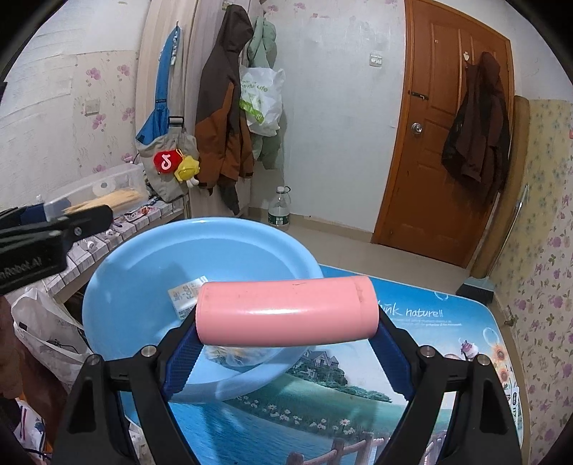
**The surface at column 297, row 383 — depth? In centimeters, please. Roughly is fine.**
Roughly 20 cm

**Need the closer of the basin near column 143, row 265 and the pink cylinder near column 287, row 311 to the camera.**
The pink cylinder

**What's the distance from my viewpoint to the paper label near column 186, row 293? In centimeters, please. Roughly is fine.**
Roughly 26 cm

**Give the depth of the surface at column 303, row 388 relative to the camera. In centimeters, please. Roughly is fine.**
Roughly 19 cm

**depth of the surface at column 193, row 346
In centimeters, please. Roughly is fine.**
Roughly 8 cm

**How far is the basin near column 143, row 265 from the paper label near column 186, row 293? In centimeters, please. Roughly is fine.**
Roughly 7 cm

